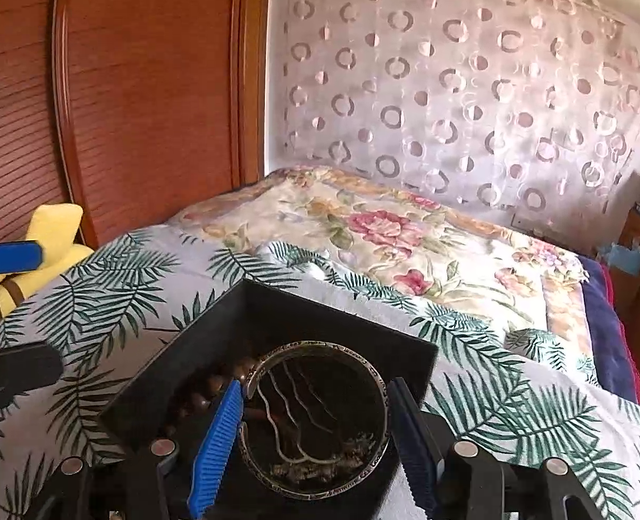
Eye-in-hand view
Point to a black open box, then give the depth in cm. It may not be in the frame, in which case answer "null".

(222, 333), 18.7 cm

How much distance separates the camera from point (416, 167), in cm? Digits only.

187.5

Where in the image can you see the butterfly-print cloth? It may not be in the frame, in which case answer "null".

null

